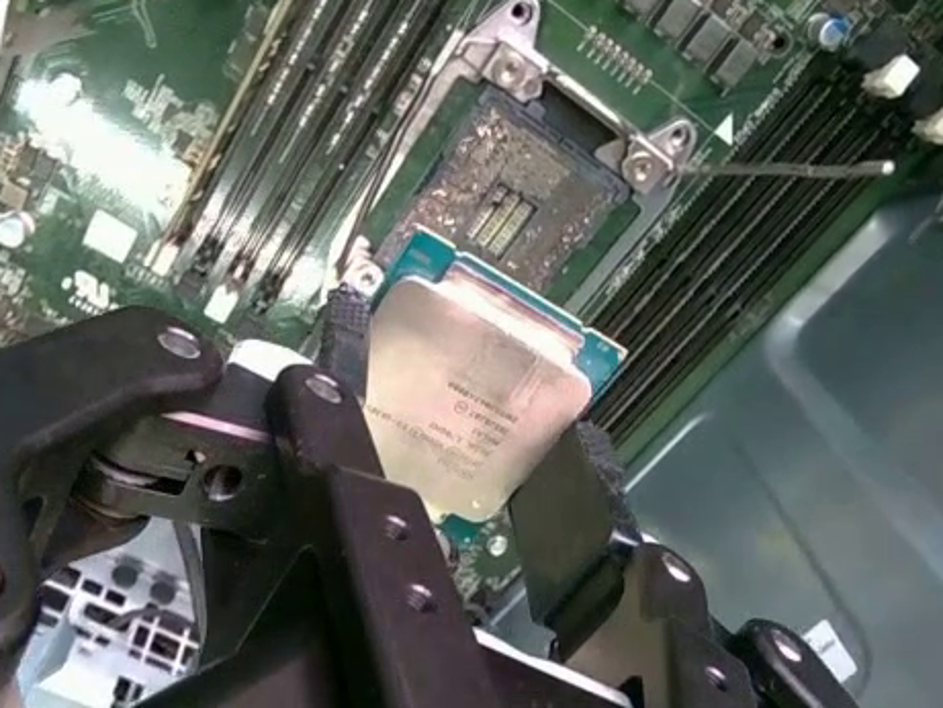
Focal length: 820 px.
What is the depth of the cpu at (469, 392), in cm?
15.6
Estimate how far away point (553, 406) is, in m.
0.149
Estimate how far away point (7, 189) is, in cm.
23.2
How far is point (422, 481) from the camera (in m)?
0.158
